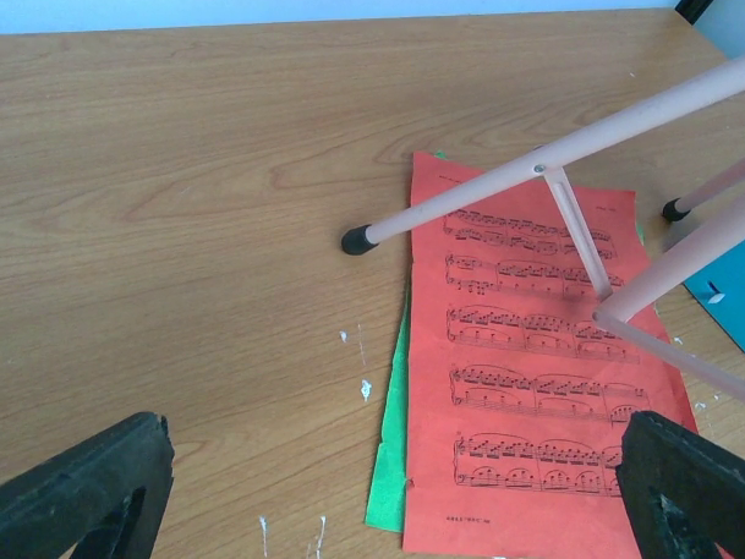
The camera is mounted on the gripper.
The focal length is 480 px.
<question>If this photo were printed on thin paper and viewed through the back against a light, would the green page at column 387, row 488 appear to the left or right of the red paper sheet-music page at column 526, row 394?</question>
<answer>Right.</answer>
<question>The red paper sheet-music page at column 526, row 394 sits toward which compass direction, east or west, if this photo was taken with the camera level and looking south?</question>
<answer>West.</answer>
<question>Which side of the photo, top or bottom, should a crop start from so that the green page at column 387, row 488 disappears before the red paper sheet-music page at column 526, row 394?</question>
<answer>Bottom.</answer>
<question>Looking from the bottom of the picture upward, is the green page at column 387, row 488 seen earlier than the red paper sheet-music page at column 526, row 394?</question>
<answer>Yes.</answer>
